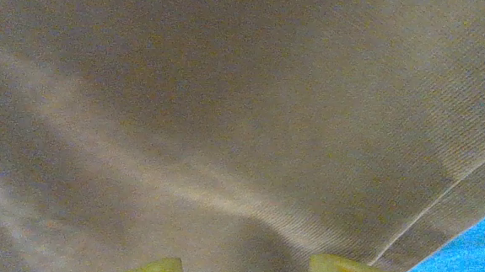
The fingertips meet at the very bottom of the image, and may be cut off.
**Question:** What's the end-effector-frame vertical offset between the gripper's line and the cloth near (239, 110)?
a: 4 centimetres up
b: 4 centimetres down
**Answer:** a

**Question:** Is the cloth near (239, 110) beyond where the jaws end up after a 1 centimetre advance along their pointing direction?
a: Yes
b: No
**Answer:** a

